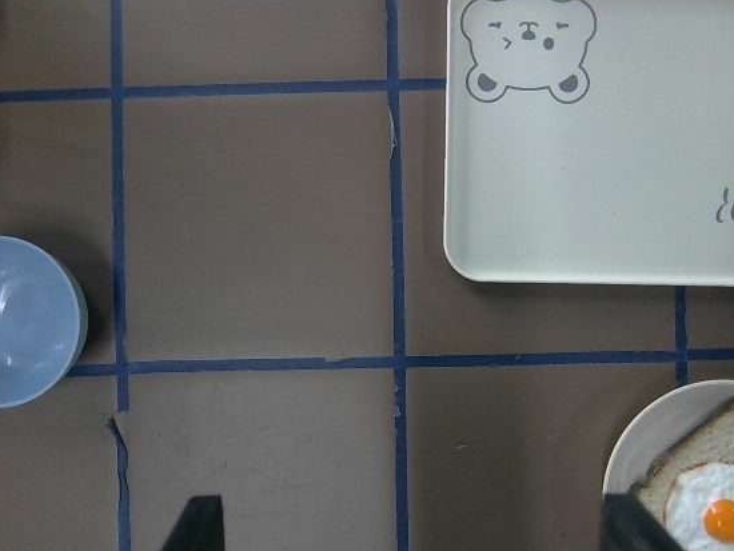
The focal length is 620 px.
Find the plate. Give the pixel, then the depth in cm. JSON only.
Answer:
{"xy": [622, 462], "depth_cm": 51.4}

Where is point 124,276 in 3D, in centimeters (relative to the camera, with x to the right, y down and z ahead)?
(-20.9, 0.1, 53.2)

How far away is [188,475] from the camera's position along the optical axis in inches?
20.75

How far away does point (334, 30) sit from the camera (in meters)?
0.54

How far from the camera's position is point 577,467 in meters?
0.53

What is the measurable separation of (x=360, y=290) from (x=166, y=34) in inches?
10.97

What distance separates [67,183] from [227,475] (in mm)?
288

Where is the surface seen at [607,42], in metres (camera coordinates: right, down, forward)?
(0.205, -0.199, 0.534)

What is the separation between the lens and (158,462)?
52.8cm

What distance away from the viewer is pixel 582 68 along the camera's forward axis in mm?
533

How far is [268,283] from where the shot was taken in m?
0.53

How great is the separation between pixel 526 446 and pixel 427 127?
28.6 centimetres

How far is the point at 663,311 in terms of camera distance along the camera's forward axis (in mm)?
530

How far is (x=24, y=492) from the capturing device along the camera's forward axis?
0.53m

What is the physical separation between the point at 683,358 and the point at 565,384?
0.340 ft
